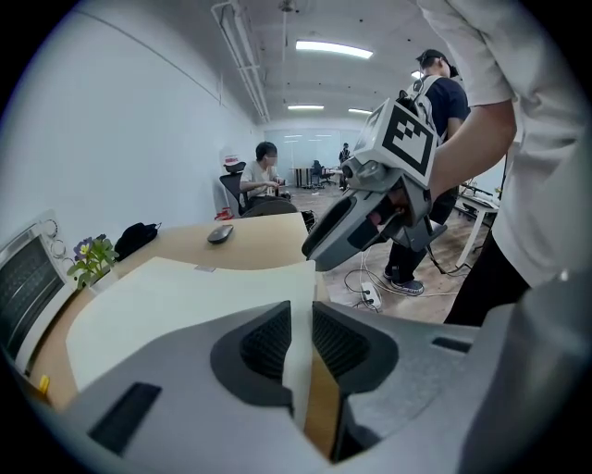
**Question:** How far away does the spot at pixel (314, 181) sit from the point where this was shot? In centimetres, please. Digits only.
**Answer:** 482.7

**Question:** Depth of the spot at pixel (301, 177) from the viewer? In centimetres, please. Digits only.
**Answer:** 479.0

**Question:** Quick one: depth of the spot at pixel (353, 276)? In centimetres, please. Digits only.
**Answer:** 116.5

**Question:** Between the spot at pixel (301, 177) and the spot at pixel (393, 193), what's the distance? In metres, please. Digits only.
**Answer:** 5.085

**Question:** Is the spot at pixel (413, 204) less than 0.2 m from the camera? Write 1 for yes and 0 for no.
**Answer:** 1

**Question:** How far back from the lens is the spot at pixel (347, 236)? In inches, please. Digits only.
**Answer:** 4.9

